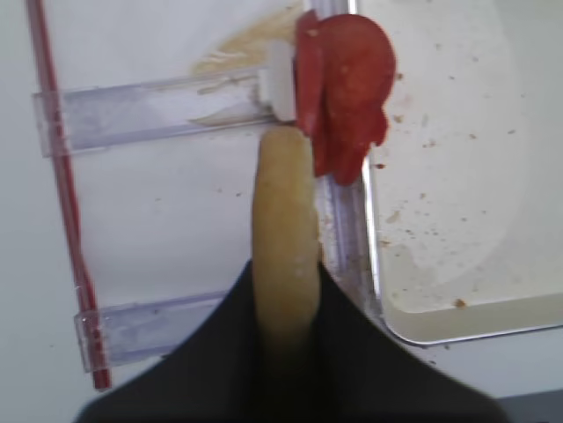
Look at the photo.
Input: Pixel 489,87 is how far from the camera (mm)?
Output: 259 mm
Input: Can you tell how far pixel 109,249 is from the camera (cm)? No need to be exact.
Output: 28 cm
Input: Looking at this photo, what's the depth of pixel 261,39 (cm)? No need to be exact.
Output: 26 cm
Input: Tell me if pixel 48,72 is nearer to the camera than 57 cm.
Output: Yes
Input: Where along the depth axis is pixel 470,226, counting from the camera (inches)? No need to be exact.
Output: 11 in
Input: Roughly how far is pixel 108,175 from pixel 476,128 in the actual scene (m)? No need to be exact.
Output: 0.23 m
